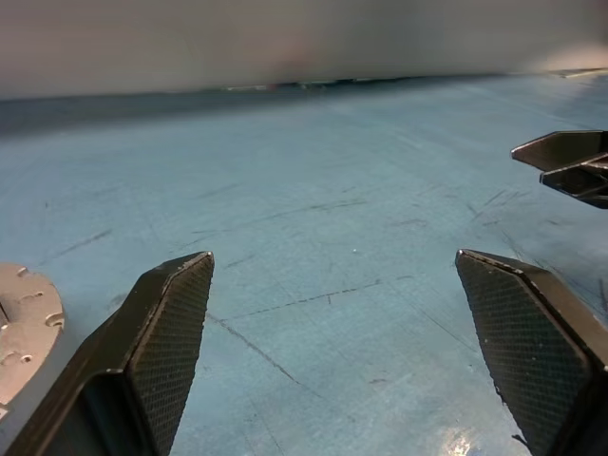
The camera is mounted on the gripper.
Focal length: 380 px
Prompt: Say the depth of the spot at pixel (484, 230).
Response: 27.4 centimeters

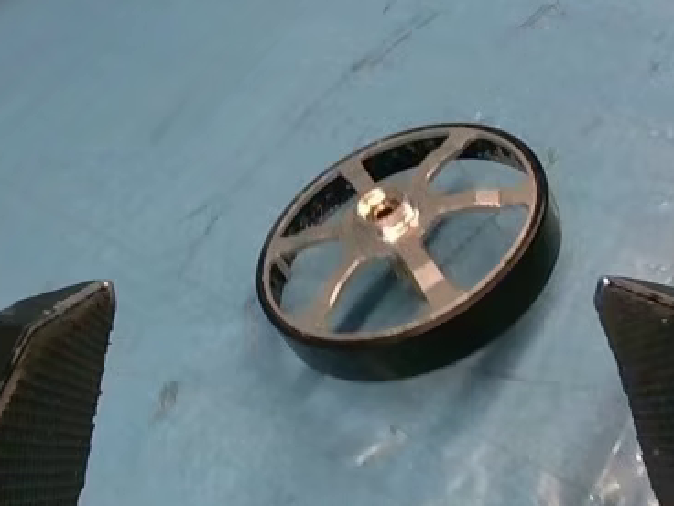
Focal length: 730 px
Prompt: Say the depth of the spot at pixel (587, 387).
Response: 18.9 centimeters

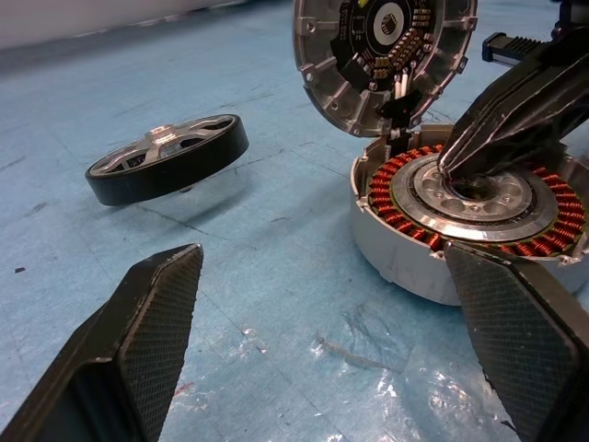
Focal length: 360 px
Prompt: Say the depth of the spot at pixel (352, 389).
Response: 11.5 centimeters

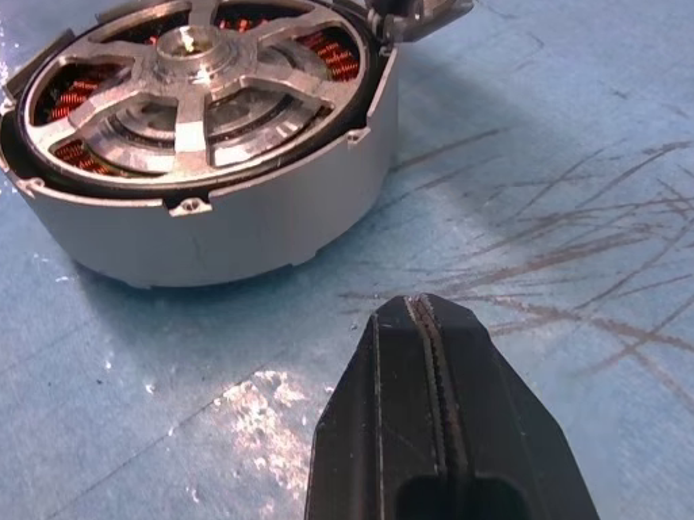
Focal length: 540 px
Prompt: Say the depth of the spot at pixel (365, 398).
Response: 6.9 centimeters

